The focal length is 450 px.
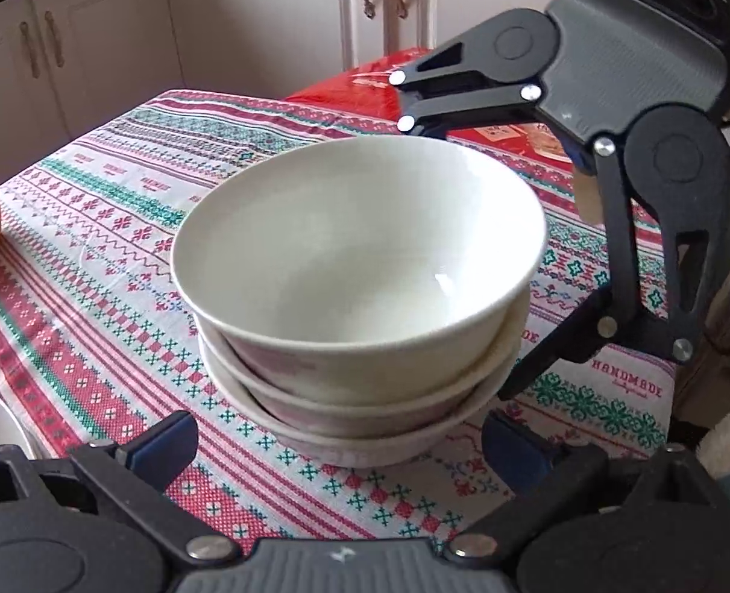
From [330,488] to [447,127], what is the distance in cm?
15.8

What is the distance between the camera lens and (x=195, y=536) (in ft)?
0.19

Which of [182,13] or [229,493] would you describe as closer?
[229,493]

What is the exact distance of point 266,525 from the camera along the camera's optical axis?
14.8 centimetres

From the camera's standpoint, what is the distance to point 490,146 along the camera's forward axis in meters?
0.35

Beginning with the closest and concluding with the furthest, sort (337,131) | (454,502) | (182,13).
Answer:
(454,502)
(337,131)
(182,13)

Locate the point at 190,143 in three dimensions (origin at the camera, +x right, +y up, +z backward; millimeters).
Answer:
(-162, 145, -381)

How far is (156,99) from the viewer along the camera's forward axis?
1.619 ft

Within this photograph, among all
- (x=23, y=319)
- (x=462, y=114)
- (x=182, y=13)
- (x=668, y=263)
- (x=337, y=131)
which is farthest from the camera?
(x=182, y=13)

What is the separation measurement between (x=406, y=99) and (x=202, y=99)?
364mm

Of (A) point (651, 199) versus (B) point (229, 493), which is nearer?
(A) point (651, 199)

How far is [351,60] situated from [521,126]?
1.742ft

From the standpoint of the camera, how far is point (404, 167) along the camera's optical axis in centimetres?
15.6

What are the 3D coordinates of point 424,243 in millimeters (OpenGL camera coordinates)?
(21, 19, -161)

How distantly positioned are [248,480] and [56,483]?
0.10m

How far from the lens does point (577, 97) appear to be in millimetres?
144

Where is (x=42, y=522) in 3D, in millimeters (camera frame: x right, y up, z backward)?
(-51, -36, -51)

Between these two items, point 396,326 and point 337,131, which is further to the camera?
point 337,131

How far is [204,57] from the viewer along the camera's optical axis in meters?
1.00

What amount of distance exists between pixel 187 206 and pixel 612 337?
0.28 m

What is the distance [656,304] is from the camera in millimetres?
222

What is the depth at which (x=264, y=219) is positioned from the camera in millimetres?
155

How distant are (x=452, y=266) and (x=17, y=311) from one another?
265 millimetres
